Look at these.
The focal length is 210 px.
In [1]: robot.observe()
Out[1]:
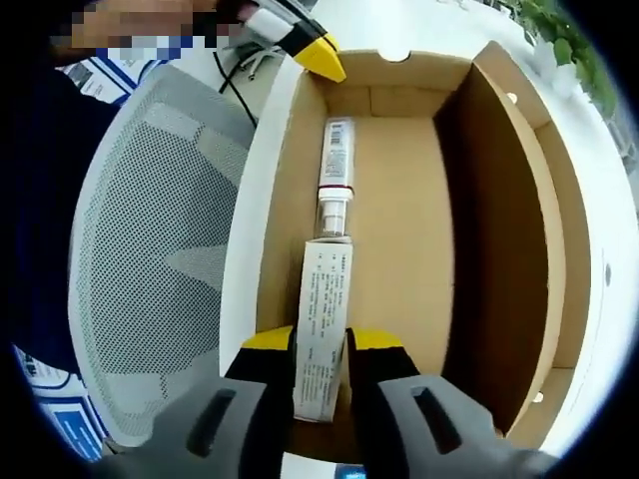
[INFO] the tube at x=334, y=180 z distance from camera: 0.162 meters
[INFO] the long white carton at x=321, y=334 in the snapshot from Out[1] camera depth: 0.107 meters
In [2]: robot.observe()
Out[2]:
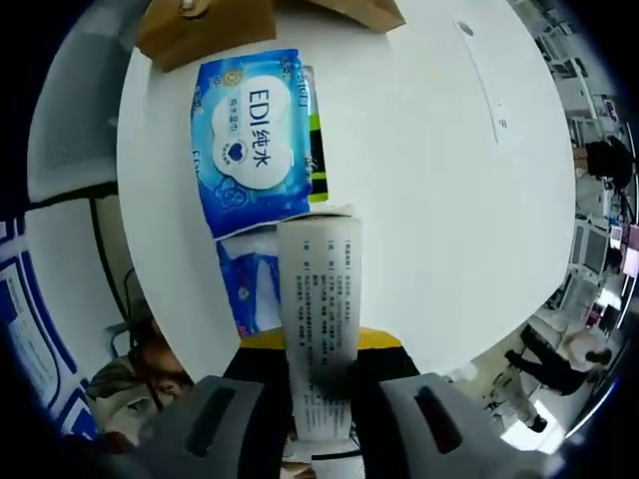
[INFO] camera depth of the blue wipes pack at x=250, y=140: 0.165 meters
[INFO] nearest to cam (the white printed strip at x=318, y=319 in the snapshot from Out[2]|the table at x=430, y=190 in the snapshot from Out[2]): The white printed strip
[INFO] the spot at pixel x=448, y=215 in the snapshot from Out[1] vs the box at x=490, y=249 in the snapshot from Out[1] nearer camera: The box at x=490, y=249 in the snapshot from Out[1]
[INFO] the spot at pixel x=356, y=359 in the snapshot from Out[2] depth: 0.073 meters
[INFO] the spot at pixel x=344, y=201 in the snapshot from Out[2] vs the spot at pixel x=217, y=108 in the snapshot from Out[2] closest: The spot at pixel x=217, y=108 in the snapshot from Out[2]
